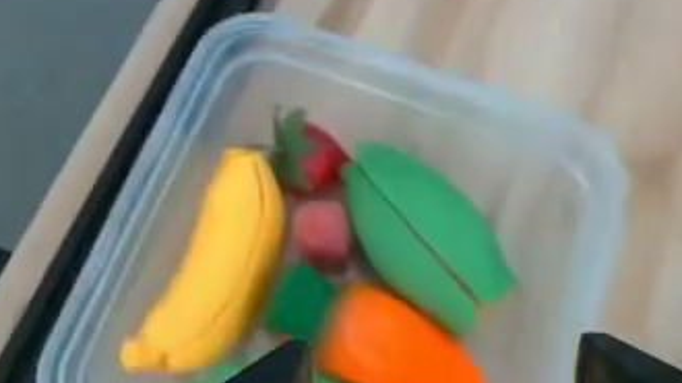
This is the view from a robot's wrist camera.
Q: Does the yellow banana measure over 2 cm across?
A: yep
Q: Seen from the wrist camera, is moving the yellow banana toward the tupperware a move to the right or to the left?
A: right
